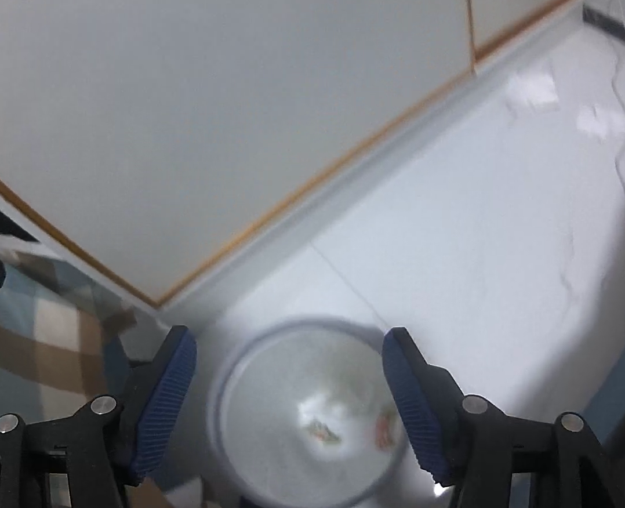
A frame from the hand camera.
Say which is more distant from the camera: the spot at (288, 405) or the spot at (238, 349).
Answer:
spot at (288, 405)
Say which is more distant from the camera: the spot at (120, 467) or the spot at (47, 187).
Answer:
spot at (47, 187)
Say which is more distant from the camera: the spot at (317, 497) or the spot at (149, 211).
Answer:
spot at (149, 211)
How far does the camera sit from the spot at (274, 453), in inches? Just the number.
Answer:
15.5
